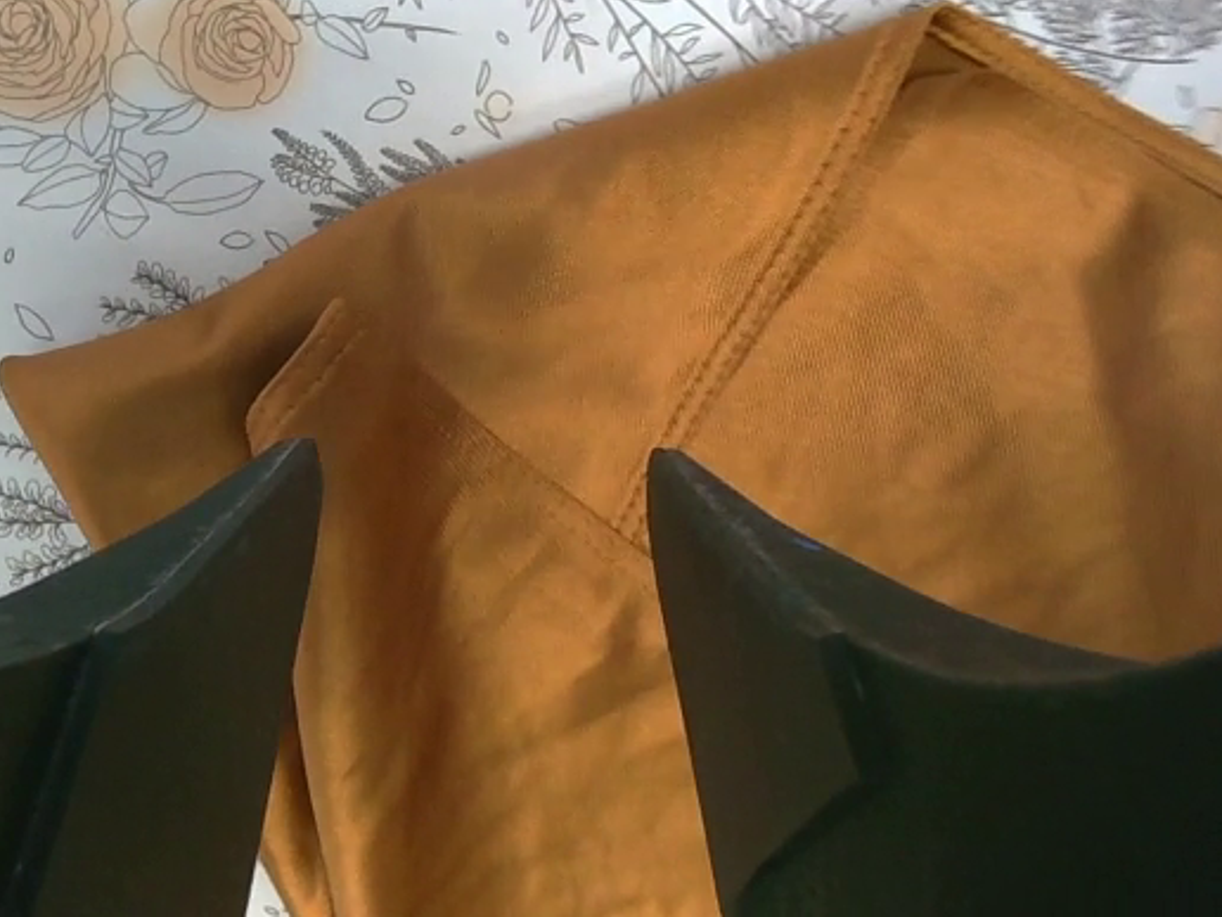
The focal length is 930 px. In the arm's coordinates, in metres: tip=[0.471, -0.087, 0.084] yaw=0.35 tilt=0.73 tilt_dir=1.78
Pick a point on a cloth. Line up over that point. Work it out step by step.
Cloth: pixel (941, 299)
Going straight down, the gripper lands at: (452, 400)
Error right in the image ≈ 0.112 m
Error up in the image ≈ 0.022 m
Image right, in the arm's axes = (cos(yaw), sin(yaw)) = (cos(0.35), sin(0.35)) = (0.939, 0.343)
Image up, in the arm's axes = (-sin(yaw), cos(yaw)) = (-0.343, 0.939)
Move = error right · image right + error up · image up = 0.112 · (0.939, 0.343) + 0.022 · (-0.343, 0.939) = (0.098, 0.059) m
Target = tip + move = (0.471, -0.087) + (0.098, 0.059) = (0.569, -0.028) m
Length of the move = √(0.098² + 0.059²) = 0.114 m
Already lined up (within 0.02 m)? 0.114 ≥ 0.02, so no
